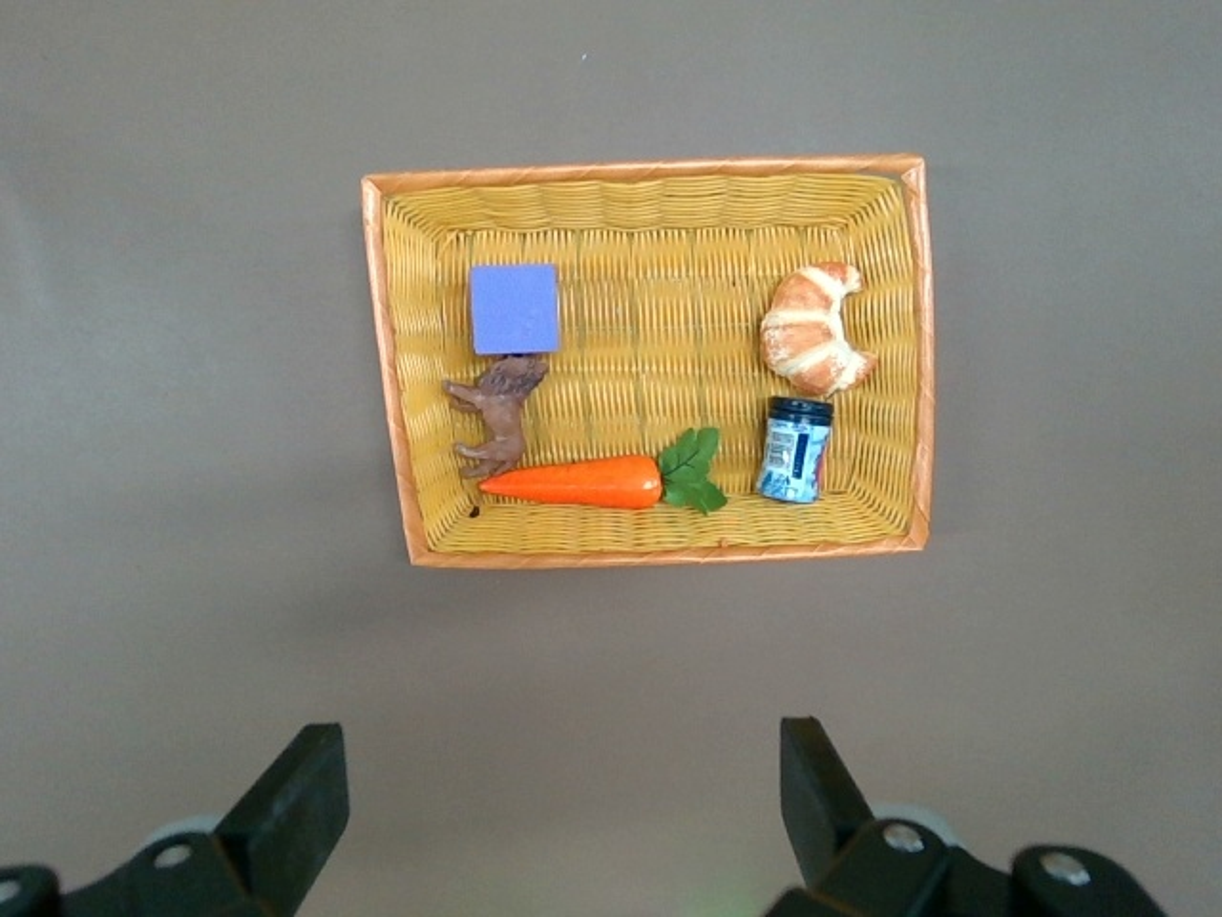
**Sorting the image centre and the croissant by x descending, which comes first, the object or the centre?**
the object

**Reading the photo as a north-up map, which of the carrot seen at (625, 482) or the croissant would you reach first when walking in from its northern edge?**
the croissant

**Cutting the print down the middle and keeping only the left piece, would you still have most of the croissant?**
no

